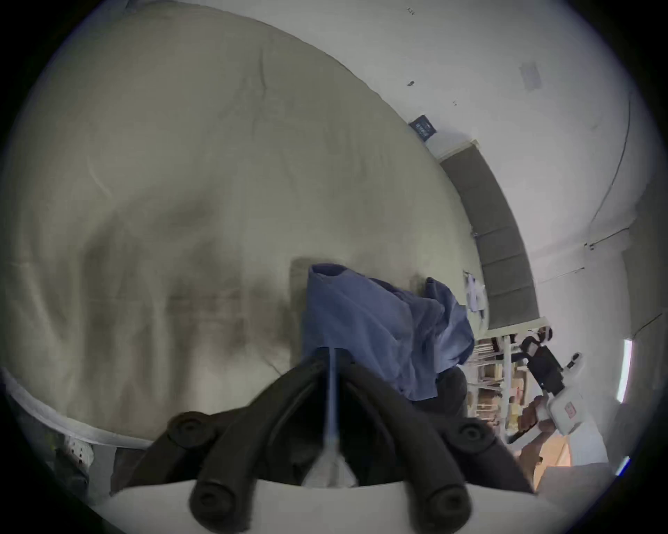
Comparing the spot at <252, 369> with the spot at <474, 156>, the nearer to the camera is the spot at <252, 369>.
The estimated depth of the spot at <272, 172> from the camera is 173 mm.
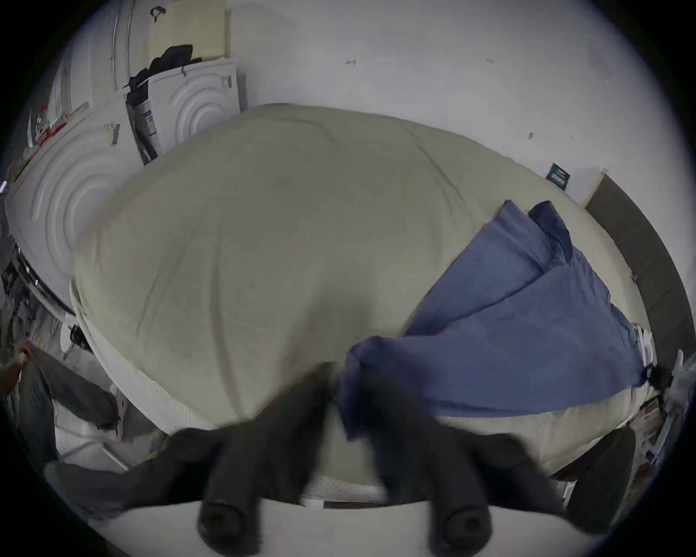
Comparing the spot at <192, 330> with the spot at <314, 145>, the nearer to the camera is the spot at <192, 330>.
The estimated depth of the spot at <223, 260> from the camera is 197 mm.
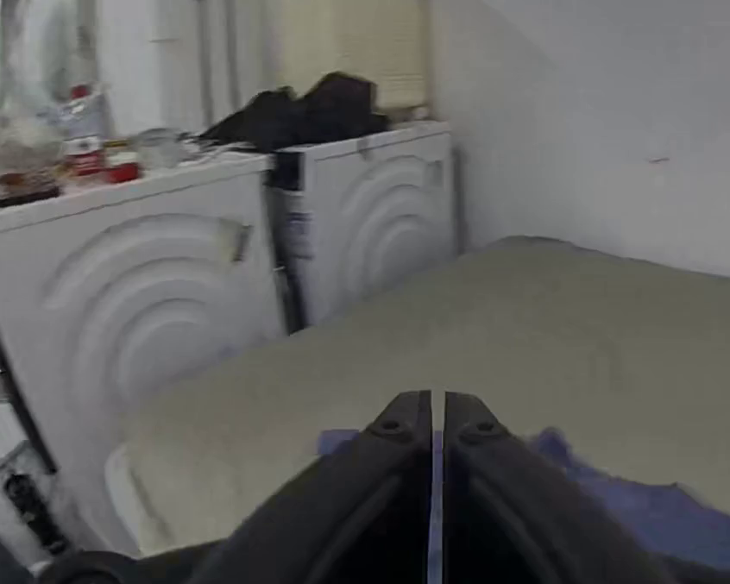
Comparing the spot at <374, 451> with the spot at <672, 398>, the nearer to the camera is the spot at <374, 451>.
The estimated depth of the spot at <112, 195> from the camera is 737 mm.
